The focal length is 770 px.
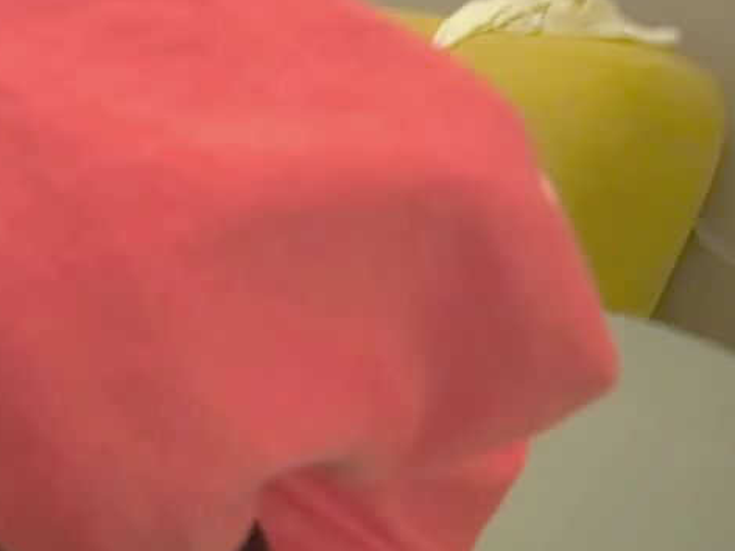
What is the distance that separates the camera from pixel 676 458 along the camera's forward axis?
2.222 feet

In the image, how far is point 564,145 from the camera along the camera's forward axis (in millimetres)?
1191

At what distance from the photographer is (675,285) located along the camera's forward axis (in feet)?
4.444

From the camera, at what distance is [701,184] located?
1.273 m

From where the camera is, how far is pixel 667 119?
47.69 inches

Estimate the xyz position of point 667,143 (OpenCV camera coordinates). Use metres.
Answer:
(0.389, -0.178, 1.216)

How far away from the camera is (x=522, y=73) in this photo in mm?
1240

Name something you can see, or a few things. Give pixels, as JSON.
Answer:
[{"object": "red garment", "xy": [142, 232]}]

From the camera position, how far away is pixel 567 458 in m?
0.623

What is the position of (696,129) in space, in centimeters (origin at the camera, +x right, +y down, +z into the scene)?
(43.2, -19.9, 123.7)

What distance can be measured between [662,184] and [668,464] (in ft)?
2.147

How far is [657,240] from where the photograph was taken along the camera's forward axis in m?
1.268
